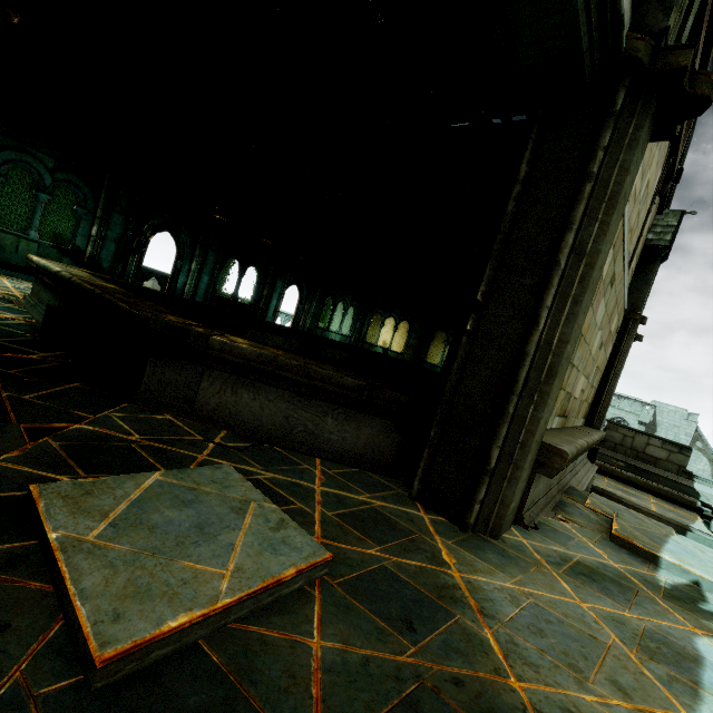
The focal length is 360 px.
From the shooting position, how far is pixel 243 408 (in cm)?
358

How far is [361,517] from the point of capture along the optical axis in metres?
2.62

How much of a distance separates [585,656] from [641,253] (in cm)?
1263

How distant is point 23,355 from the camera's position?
3.90 m

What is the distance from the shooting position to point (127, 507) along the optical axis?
69.2 inches

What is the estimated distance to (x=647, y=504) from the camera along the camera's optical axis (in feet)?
29.1

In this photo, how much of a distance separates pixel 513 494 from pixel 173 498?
251 cm

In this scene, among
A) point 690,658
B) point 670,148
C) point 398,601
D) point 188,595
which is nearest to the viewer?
point 188,595

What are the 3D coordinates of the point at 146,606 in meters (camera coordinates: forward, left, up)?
(1.28, 0.75, -0.89)

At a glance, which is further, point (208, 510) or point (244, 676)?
point (208, 510)

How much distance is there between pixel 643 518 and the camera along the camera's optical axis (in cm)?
507

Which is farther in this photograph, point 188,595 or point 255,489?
point 255,489

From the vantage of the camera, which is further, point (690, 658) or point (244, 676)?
point (690, 658)

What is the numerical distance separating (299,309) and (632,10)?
52.8ft

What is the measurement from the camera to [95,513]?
1.65 m

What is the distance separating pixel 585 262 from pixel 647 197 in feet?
26.9

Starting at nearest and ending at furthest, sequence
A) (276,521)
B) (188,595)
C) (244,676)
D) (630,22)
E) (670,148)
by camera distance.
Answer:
(244,676)
(188,595)
(276,521)
(630,22)
(670,148)

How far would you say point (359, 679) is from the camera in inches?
54.4

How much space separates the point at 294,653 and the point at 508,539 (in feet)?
7.49

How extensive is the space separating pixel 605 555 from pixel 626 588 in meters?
0.58

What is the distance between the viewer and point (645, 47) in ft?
8.40

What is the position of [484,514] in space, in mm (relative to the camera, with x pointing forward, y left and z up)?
(2973, -1064, -1314)

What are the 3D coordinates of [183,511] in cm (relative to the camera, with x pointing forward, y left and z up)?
(186, 90, -81)
